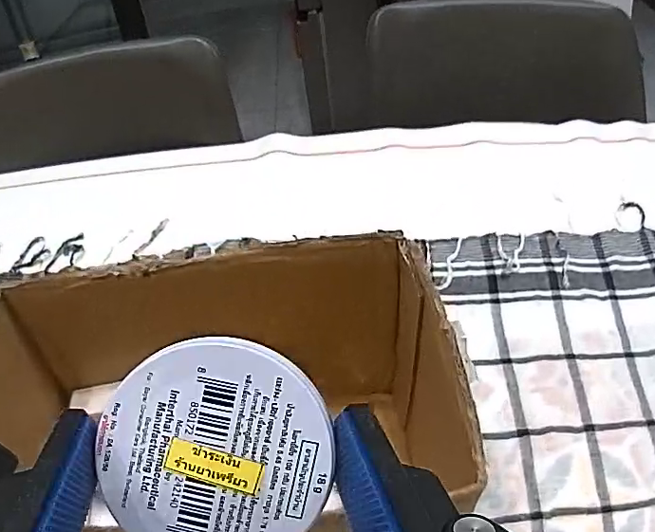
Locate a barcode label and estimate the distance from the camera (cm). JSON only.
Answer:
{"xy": [196, 512], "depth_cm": 10.5}

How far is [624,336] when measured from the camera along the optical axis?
0.423 metres

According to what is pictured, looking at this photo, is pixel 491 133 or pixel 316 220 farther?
pixel 491 133

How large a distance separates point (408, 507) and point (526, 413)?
0.332 meters

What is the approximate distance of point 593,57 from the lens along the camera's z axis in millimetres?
651

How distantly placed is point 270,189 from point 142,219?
0.431 feet

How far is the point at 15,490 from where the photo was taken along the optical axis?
3.13 inches

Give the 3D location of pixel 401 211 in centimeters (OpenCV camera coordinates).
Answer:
(6.9, -5.0, 54.3)

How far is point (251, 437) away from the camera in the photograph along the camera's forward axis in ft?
0.358

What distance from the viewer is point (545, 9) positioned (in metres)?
0.639

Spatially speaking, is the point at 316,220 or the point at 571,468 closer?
the point at 571,468

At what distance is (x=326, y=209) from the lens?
0.552 metres

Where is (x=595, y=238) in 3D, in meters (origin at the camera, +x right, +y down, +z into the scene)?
(0.250, -0.025, 0.501)

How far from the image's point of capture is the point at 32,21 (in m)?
1.386

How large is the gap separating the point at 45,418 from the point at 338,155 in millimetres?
405

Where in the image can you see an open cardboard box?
[432, 365]

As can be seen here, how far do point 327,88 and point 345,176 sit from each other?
126.0 centimetres

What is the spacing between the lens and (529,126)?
0.628 meters

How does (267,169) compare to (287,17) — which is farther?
(287,17)
